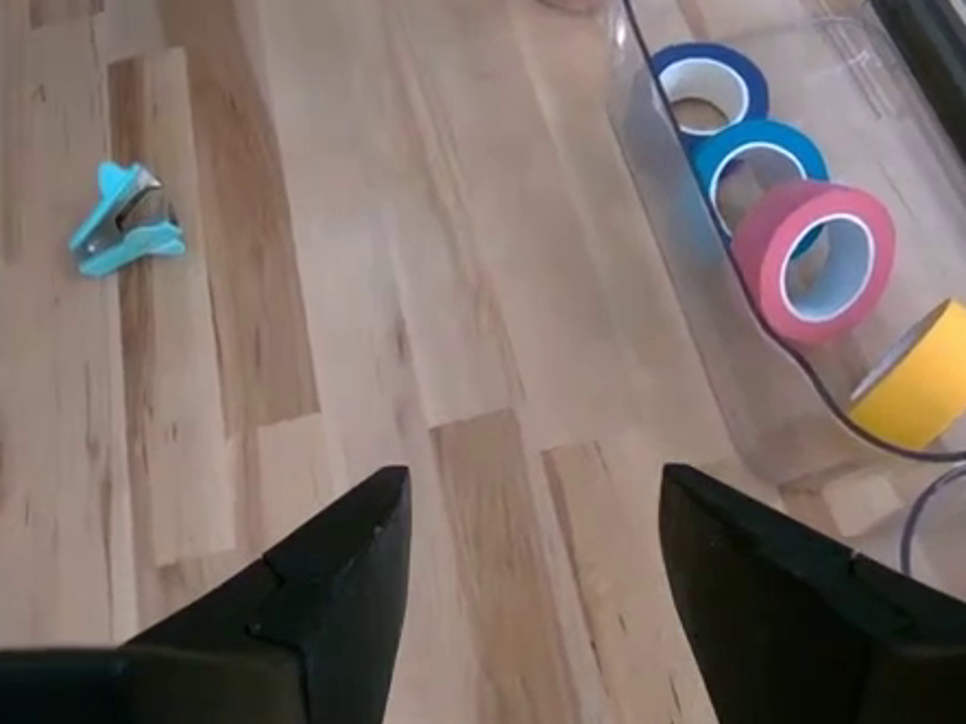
Q: Suppose someone exchanges the positions of the teal staple remover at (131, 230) and the blue tape roll at (762, 134); where would the blue tape roll at (762, 134) sit relative to the teal staple remover in the photo, left or right? Answer in JSON.
A: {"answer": "left"}
Q: If the teal staple remover is handed over to where the blue tape roll at (762, 134) sits, which way does it travel in the image, right or left? Answer in JSON.
A: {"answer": "right"}
Q: Would the yellow tape roll at (947, 358) have a smaller row number than the teal staple remover in an image array where row 0 is the top? Answer in JSON.
A: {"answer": "no"}
